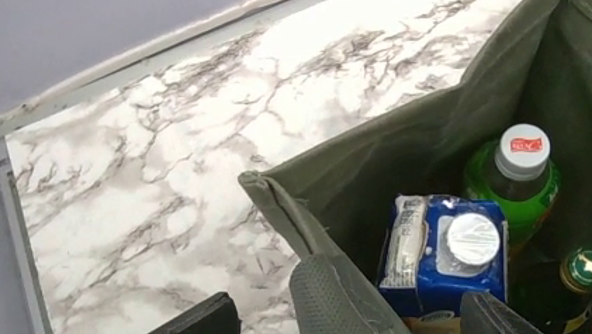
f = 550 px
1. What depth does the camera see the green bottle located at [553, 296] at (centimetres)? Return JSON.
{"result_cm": 37.7}
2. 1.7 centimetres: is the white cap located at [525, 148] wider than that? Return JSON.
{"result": true}
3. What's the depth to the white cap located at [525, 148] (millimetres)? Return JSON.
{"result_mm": 325}
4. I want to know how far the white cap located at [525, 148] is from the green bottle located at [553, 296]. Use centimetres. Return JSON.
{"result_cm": 11.2}
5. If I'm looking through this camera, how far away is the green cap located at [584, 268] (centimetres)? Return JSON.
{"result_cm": 33.3}
